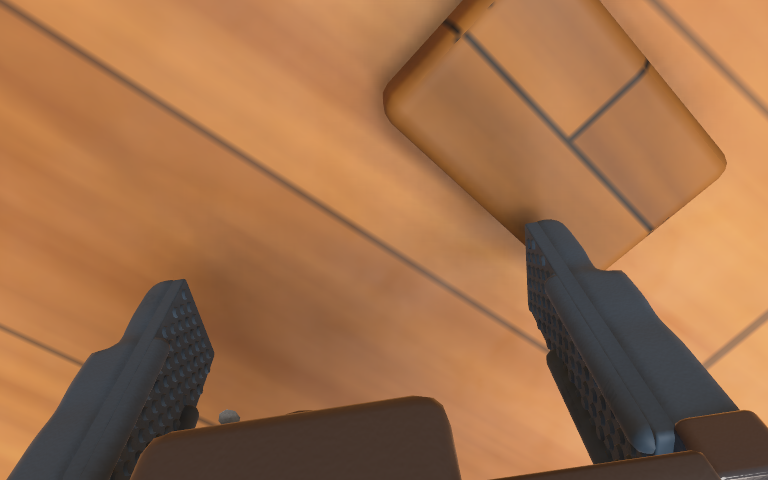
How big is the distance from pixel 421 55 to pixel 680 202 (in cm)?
8.9

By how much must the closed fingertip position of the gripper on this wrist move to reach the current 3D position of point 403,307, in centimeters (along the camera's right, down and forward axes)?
(1.4, 1.0, 4.7)

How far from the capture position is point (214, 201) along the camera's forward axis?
182 mm

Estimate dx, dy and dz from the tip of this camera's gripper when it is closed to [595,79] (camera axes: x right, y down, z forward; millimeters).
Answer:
(63, -58, -13)

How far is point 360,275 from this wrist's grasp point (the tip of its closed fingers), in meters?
0.040

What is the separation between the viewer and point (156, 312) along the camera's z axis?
138 mm

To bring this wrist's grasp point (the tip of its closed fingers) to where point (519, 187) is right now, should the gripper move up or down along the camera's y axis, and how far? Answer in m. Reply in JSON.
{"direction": "up", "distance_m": 0.030}

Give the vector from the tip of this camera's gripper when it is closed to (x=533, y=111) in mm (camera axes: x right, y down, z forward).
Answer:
(47, -50, -10)

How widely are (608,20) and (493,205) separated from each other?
57 mm

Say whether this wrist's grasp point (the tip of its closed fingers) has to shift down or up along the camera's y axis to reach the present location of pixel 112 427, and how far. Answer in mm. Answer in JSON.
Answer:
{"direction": "down", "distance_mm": 21}

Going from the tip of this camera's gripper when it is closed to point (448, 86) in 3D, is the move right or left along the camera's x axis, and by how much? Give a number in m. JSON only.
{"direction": "right", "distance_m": 0.023}

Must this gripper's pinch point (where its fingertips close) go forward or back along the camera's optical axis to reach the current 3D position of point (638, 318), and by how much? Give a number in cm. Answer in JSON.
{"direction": "back", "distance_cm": 5.1}

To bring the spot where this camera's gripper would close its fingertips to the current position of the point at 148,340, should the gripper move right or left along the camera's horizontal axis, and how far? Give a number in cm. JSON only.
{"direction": "left", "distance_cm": 4.9}

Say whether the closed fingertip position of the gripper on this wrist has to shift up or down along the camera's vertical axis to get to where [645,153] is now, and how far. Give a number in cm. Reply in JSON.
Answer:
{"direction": "up", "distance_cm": 3.9}

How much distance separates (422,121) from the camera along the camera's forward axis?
148mm

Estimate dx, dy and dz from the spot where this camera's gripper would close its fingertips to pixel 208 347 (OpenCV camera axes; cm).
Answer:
(-4.6, 1.7, 0.3)

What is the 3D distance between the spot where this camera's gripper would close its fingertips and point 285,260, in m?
0.047

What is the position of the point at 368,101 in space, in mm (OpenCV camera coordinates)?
(-5, -43, 169)

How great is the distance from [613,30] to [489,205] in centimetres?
5.6

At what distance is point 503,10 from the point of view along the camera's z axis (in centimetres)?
13.6
